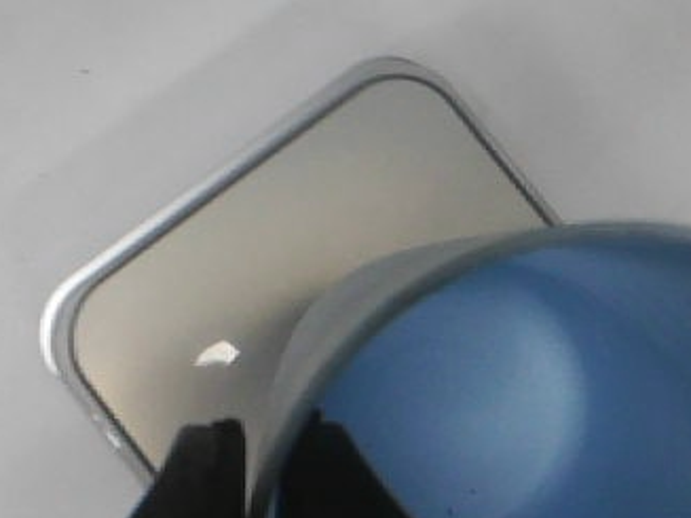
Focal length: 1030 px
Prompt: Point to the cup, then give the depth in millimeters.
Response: (639,495), 179 millimeters

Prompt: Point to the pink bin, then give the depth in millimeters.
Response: This photo doesn't show any pink bin.

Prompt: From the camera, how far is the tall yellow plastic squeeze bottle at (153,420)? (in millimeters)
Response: No tall yellow plastic squeeze bottle in view, so I can't say.

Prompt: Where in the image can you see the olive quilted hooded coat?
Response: I'd need a view that shows the olive quilted hooded coat, and this one doesn't.

